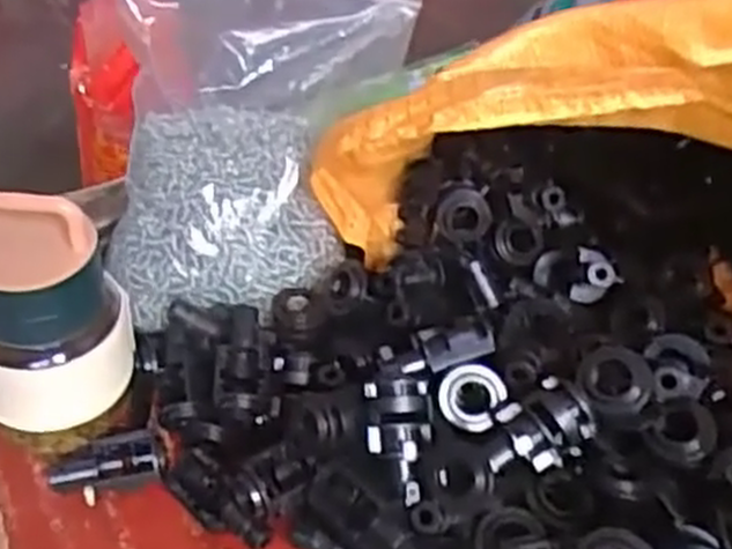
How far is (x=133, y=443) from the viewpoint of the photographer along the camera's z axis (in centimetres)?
42.3

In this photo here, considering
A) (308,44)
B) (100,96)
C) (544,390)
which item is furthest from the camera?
(100,96)

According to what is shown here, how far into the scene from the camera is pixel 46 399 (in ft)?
1.302

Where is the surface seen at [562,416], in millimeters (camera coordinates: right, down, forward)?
(73, 54, 371)

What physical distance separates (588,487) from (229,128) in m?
0.245

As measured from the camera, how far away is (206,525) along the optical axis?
1.333 feet

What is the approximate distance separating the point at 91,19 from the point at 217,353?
0.550 m

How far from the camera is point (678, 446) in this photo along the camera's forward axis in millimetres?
389

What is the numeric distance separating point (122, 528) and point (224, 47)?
260 mm

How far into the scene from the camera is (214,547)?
0.404m

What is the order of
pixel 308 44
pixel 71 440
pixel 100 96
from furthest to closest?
pixel 100 96 → pixel 308 44 → pixel 71 440

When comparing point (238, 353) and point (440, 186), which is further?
point (440, 186)

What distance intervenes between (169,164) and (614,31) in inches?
8.42

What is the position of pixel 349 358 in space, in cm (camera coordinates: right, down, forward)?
(-0.9, 3.8, 42.2)

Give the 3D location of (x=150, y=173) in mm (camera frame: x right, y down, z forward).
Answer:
(-110, -51, 452)

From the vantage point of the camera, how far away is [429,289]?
0.460 metres

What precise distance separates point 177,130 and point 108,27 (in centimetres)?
44.0

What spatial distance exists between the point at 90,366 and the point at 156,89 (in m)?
0.160

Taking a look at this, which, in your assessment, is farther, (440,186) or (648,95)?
(440,186)

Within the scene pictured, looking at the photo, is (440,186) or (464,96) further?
(440,186)

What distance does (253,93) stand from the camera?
48.6cm

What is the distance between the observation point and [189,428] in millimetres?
420

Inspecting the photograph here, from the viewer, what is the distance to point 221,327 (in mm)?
451
